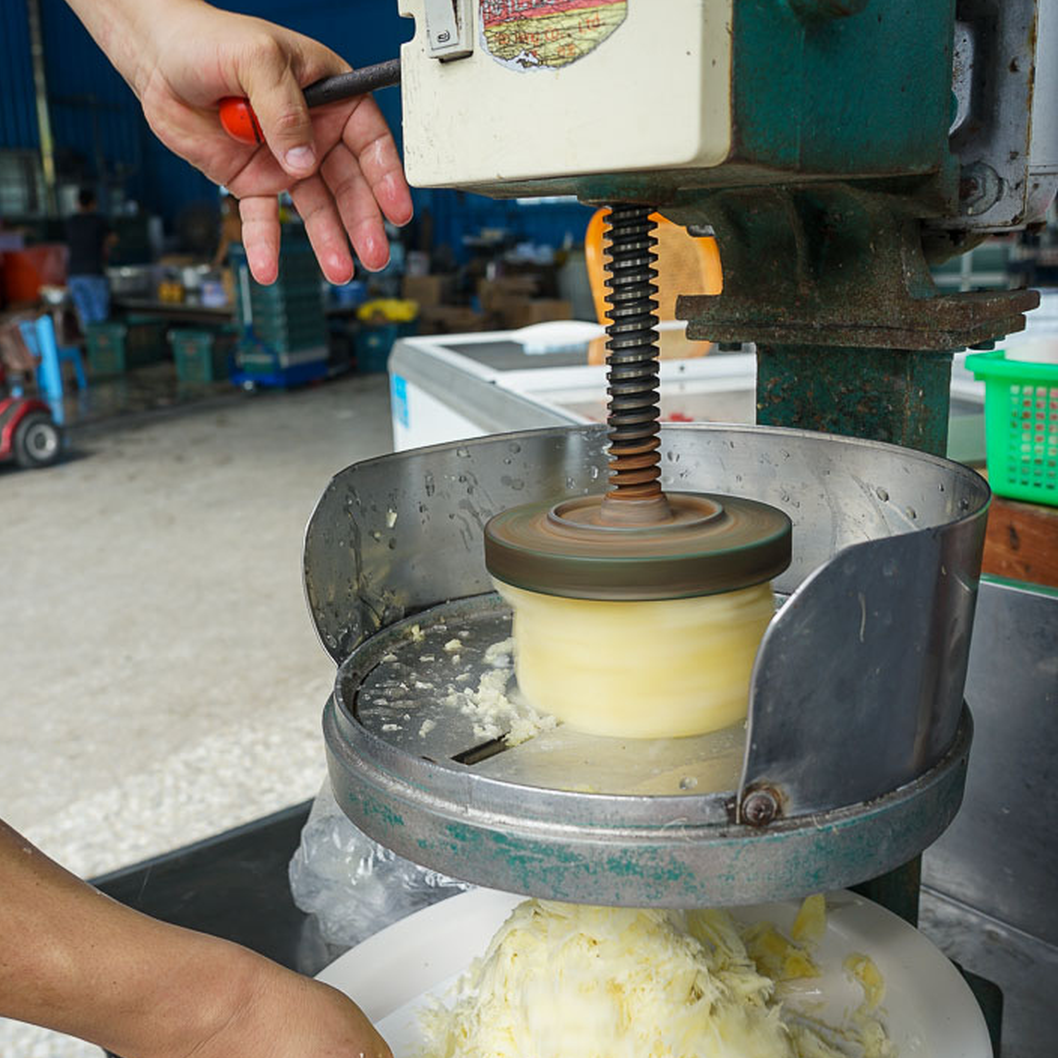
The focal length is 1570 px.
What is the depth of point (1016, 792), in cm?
103.1
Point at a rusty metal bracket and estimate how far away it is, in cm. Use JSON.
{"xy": [837, 275], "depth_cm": 82.0}
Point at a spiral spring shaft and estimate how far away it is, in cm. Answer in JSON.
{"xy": [633, 362], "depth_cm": 75.9}
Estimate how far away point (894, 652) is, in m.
0.621
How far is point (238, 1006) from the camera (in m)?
0.665
